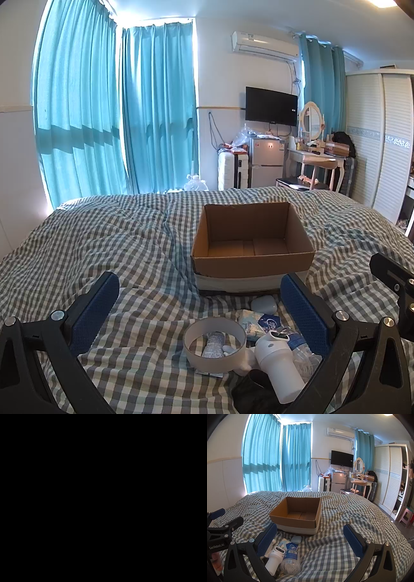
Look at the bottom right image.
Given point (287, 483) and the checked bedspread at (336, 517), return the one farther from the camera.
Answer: point (287, 483)
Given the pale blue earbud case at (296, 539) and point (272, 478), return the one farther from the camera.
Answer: point (272, 478)
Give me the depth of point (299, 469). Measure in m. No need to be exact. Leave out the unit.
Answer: 2.32
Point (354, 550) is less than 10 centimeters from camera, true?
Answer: yes
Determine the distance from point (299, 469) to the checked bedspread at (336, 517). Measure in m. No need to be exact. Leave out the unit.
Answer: 2.21
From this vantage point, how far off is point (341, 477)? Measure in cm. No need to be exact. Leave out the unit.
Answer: 198
